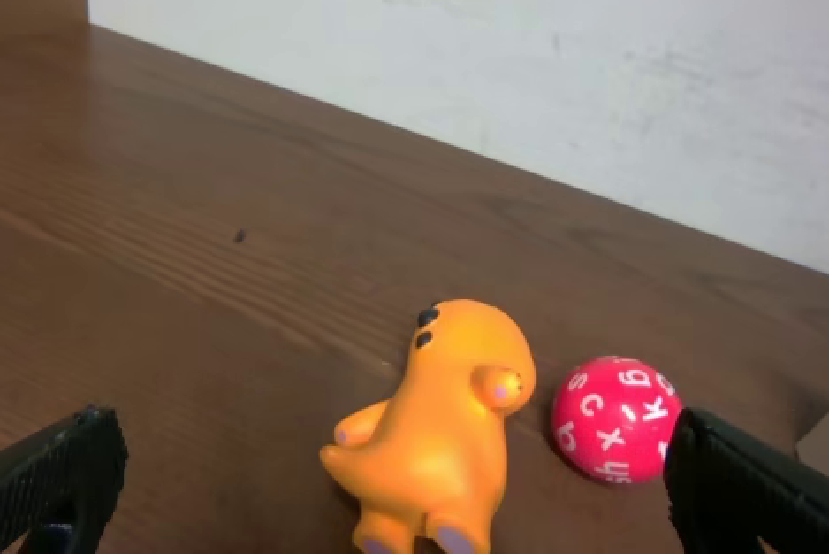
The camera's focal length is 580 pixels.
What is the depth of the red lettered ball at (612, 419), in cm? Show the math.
Actual size ≈ 6.3 cm
Opposite edges: (594, 479), (630, 360)
Apparent size = √((630 - 594)² + (479 - 360)²) = 124 px
Distance = focal length · actual size / apparent size = 580 · 6.3 / 124 = 29.5 cm
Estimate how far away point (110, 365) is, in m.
0.30
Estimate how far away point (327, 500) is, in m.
0.26
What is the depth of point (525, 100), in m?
0.57
